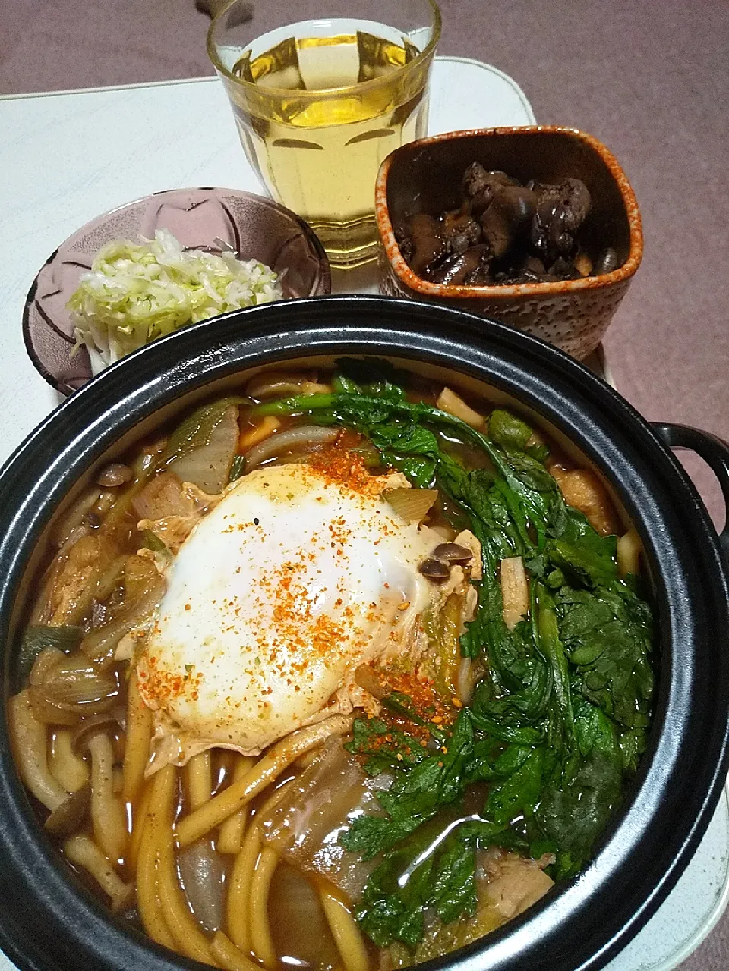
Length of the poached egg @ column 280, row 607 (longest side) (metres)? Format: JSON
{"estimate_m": 0.109}
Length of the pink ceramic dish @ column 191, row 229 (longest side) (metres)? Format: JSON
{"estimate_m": 0.103}
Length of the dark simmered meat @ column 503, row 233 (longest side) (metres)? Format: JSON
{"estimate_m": 0.073}
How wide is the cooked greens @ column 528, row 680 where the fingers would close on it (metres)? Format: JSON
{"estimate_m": 0.080}
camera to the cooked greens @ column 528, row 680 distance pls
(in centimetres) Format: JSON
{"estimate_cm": 27.8}
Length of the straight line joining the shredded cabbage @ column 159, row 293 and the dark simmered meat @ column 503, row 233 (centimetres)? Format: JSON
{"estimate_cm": 11.9}
